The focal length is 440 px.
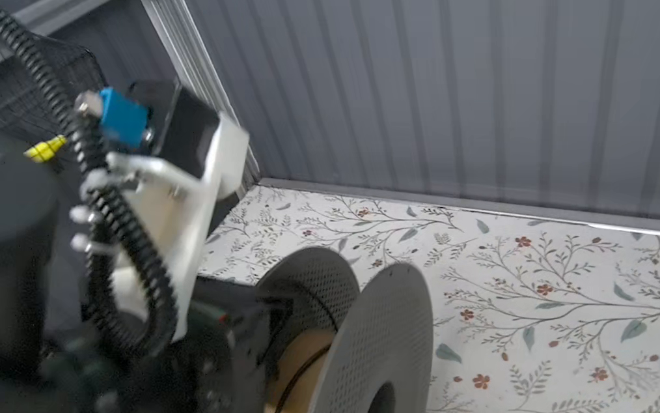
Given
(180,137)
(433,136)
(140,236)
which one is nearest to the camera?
(140,236)

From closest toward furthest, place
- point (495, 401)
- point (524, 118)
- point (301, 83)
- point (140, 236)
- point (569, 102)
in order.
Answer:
point (140, 236)
point (495, 401)
point (569, 102)
point (524, 118)
point (301, 83)

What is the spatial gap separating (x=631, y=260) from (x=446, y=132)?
27.0cm

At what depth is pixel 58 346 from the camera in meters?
0.151

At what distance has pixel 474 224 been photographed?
0.601 metres

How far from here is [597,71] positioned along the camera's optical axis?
48.5 centimetres

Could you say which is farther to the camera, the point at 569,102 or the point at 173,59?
the point at 173,59

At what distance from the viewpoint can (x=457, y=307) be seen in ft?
1.668

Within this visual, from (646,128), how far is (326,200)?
440 millimetres

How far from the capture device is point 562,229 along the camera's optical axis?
549 millimetres

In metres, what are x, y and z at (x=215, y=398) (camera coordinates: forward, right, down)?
(0.169, -0.046, 0.073)

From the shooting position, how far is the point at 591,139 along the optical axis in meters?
0.530

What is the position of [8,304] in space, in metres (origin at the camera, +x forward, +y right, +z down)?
(0.086, -0.065, 0.019)

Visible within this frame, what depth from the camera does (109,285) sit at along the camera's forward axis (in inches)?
6.09

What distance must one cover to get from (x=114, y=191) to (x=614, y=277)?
0.515 m

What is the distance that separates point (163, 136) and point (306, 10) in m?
0.505

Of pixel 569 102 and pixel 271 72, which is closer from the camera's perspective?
pixel 569 102

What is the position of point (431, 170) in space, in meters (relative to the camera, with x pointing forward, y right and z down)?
(0.680, 0.154, -0.048)

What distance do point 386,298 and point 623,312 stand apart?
340mm

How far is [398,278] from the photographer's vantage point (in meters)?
0.257

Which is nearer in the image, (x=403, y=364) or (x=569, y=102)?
(x=403, y=364)

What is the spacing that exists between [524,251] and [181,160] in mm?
478

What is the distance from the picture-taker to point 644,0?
43.1 cm
